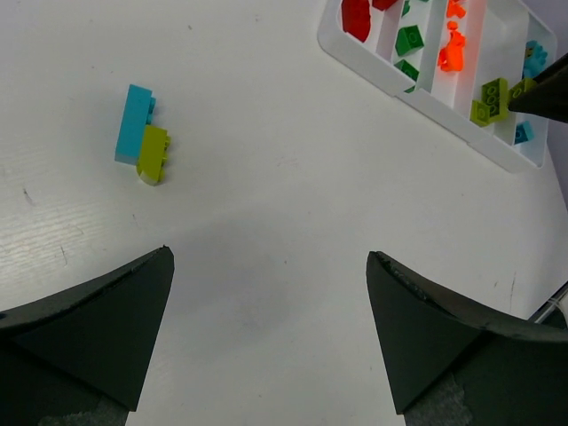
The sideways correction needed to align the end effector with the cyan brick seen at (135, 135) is 12.4 centimetres left.
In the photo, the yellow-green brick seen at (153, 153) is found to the left of the gripper.
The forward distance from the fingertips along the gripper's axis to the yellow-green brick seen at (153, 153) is 15.3 centimetres.
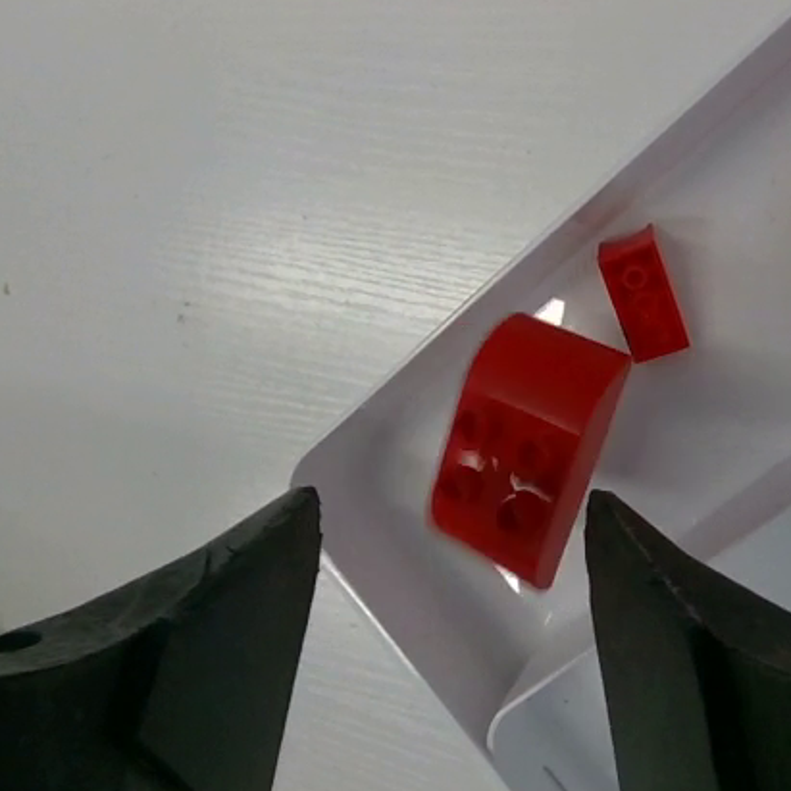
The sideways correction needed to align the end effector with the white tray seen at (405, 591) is 1.7 centimetres left.
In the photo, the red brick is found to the right of the gripper.
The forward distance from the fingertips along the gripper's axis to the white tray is 2.4 centimetres.
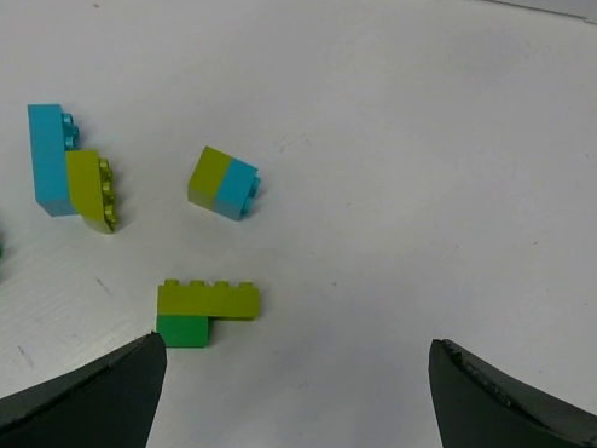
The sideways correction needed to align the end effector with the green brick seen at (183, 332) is 7.8 centimetres left.
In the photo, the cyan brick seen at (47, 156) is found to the left of the gripper.
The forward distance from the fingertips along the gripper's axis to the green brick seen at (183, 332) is 8.5 centimetres.
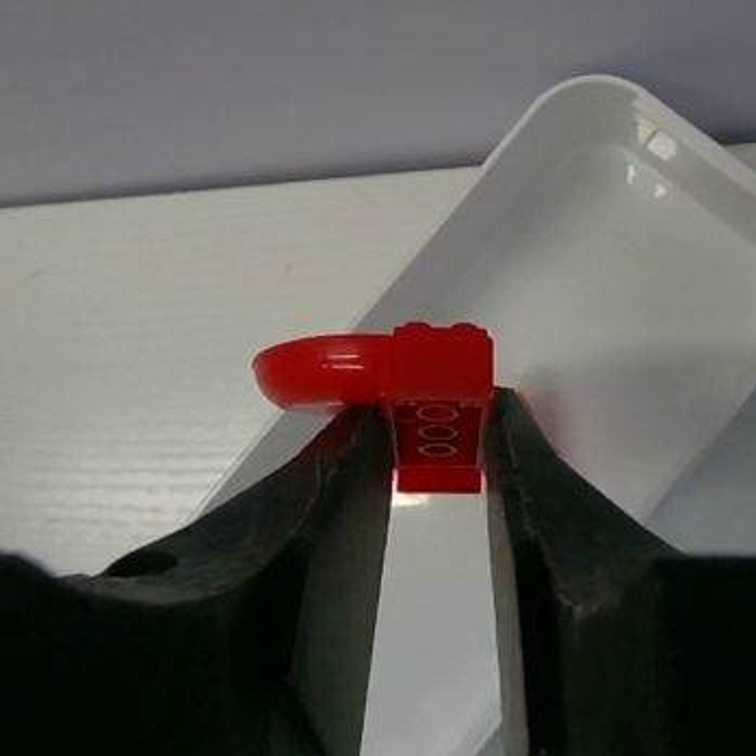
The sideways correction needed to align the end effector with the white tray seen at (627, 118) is 4.4 centimetres right.
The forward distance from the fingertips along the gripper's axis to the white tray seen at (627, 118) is 8.9 centimetres.
